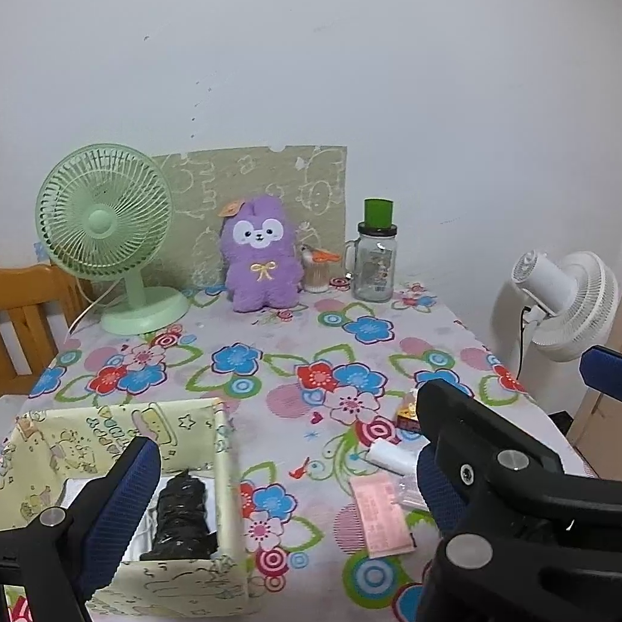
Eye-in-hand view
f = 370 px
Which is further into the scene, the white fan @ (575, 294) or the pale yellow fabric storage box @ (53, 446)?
the white fan
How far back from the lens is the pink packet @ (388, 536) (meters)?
0.277 m
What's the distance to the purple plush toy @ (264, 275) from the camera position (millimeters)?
642 mm
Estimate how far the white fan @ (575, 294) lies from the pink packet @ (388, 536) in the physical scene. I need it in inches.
30.1 in
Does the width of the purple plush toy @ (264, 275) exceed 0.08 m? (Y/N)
Y
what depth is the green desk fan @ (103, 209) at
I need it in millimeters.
457 mm
